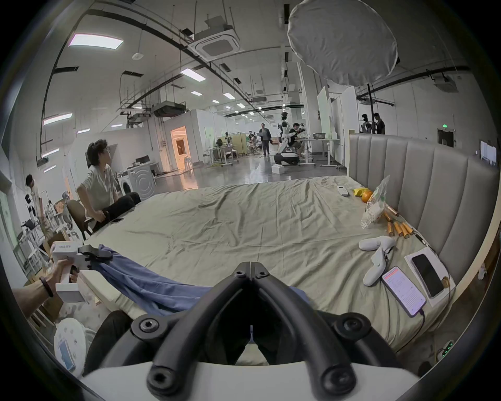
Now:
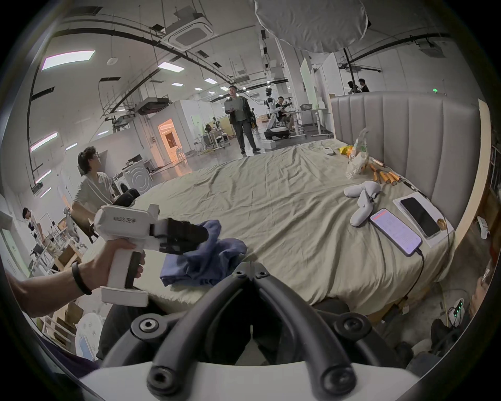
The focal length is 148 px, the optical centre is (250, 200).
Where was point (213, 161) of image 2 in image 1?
[220, 177]
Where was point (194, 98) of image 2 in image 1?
[210, 110]
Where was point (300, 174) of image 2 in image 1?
[313, 215]
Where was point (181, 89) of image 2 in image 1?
[199, 99]
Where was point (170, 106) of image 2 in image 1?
[185, 114]
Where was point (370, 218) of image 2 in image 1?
[382, 277]
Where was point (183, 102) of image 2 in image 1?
[199, 112]
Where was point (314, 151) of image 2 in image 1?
[328, 189]
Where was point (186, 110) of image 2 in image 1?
[200, 120]
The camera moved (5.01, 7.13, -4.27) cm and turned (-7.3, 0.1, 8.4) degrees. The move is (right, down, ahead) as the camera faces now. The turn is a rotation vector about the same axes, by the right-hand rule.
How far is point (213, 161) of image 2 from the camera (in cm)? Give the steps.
Same point in image 1: (220, 177)
Lens distortion: small
Corrected for the turn = (220, 177) rotated by (7.3, -0.1, -8.4) degrees = (214, 162)
Shift in x = 214 - 213 = 1 px, too small to triangulate
Estimated depth: about 412.2 cm
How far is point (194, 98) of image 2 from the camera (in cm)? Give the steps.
Same point in image 1: (210, 110)
Lens distortion: too large to triangulate
Estimated depth: about 634.7 cm
